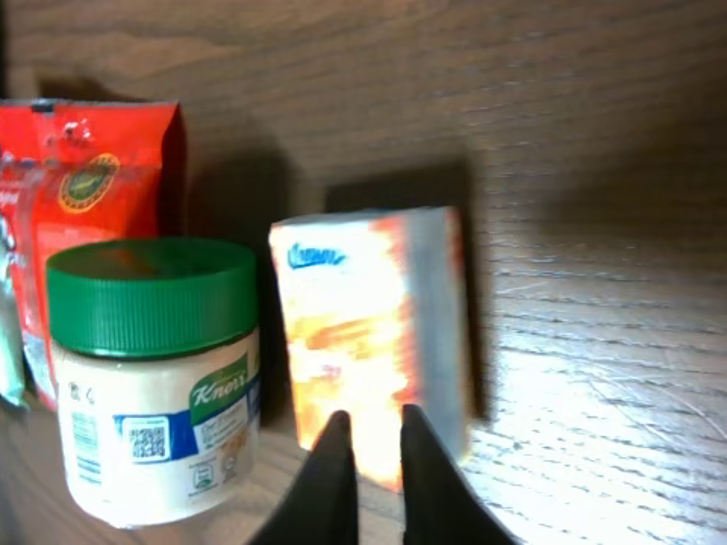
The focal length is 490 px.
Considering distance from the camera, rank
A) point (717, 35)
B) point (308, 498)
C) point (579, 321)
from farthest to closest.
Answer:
1. point (579, 321)
2. point (717, 35)
3. point (308, 498)

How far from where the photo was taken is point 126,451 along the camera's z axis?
146mm

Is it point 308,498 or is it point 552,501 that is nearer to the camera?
point 308,498

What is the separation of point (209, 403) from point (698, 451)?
0.443 feet

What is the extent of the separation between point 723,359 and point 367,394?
8.6 cm

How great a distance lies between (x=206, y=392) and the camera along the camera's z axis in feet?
0.497

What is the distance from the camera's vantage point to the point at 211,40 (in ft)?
0.589

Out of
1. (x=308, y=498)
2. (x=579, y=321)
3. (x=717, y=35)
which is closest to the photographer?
(x=308, y=498)

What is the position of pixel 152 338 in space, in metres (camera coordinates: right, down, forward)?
(-0.060, 0.019, 0.141)

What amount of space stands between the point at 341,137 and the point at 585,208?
0.252ft

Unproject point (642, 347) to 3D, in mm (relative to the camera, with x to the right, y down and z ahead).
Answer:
(70, 19, 123)

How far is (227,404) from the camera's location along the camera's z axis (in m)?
0.159

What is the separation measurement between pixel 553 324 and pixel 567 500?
2.06 inches

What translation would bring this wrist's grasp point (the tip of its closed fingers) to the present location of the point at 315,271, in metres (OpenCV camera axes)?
(-0.013, -0.035, 0.038)

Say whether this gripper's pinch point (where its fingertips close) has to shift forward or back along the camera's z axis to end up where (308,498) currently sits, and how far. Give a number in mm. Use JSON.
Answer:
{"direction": "back", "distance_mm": 32}

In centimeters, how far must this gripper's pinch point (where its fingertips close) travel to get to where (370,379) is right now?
3.8

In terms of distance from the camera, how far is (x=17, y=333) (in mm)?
292

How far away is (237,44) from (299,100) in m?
0.035

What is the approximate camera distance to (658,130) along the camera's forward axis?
0.113 m

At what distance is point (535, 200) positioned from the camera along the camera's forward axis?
0.130 meters

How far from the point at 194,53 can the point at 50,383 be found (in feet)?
0.536

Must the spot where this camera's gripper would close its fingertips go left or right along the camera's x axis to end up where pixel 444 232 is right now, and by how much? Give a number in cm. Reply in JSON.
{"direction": "right", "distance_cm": 2.2}

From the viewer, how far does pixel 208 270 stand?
15.4 cm

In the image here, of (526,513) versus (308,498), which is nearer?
(308,498)

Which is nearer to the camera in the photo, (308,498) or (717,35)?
(308,498)

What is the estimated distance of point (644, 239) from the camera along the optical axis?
0.388 ft

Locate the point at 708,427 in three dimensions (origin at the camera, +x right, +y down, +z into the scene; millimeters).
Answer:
(84, 38, 118)
